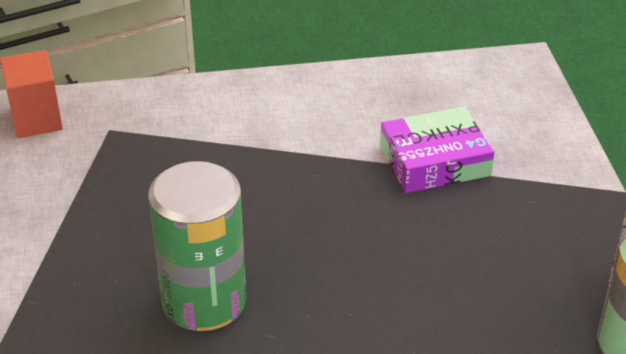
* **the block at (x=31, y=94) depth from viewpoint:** 104.5 centimetres
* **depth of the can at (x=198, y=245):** 82.9 centimetres
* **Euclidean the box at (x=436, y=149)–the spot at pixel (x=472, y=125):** 4.8 centimetres
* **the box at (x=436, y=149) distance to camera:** 101.5 centimetres
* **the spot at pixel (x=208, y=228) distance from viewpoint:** 82.0 centimetres
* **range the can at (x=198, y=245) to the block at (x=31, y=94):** 30.3 centimetres
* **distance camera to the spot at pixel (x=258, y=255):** 95.6 centimetres
